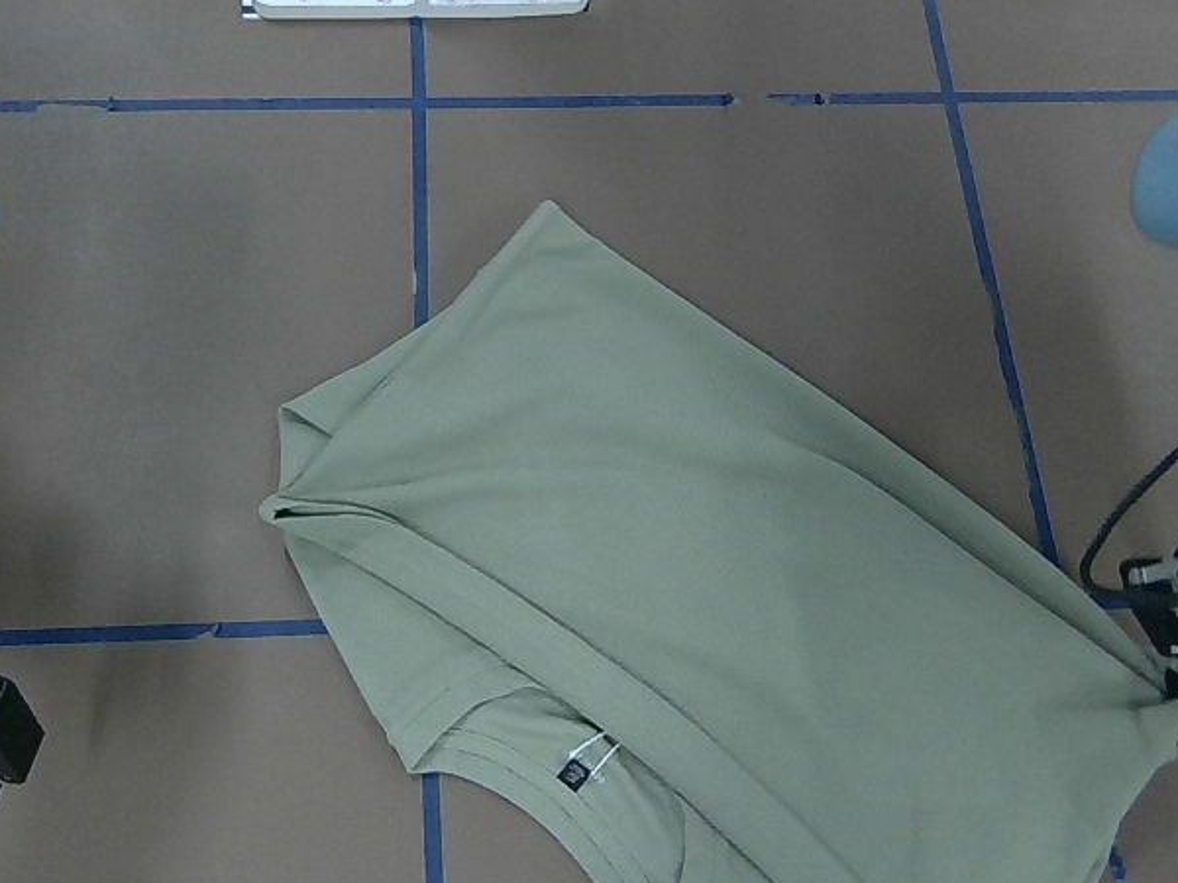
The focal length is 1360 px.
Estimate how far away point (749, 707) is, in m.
0.815
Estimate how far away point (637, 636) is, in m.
0.828
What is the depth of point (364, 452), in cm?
86.1
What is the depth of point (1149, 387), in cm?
92.6
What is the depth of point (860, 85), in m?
1.024
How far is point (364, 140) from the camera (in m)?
0.980
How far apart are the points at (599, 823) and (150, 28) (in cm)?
66.4
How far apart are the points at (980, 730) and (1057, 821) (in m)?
0.064
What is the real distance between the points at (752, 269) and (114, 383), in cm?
44.5
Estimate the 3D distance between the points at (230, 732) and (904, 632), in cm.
41.2
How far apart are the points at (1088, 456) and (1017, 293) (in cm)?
13.3
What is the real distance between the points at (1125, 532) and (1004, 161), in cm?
30.0
